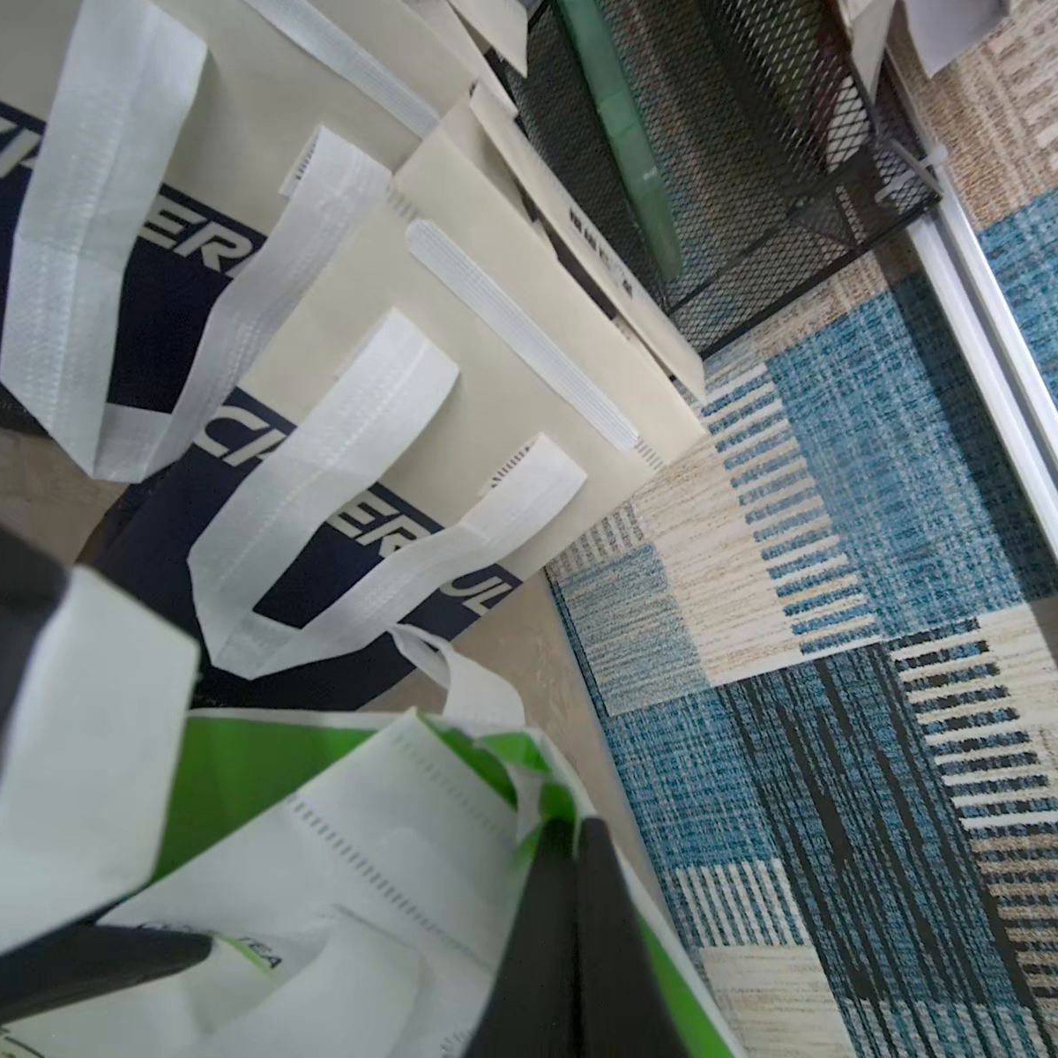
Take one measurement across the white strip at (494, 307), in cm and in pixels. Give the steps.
True size ≈ 9.4 cm
Edges: (409, 225), (636, 444)
Apparent size = √((636 − 409)² + (444 − 225)²) = 315 px
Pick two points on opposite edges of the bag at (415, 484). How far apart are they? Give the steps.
True size ≈ 11.9 cm
Edges: (283, 323), (505, 594)
Apparent size = √((505 − 283)² + (594 − 323)²) = 350 px
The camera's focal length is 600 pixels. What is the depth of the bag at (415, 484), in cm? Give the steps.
Distance from the camera = focal length × true size / apparent size = 600 × 11.9 / 350 = 20.4 cm
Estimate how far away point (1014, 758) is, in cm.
40.2
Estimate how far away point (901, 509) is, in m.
0.420
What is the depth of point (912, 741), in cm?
43.6
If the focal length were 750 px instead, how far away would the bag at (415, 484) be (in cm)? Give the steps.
Distance from the camera = focal length × true size / apparent size = 750 × 11.9 / 350 = 25.5 cm
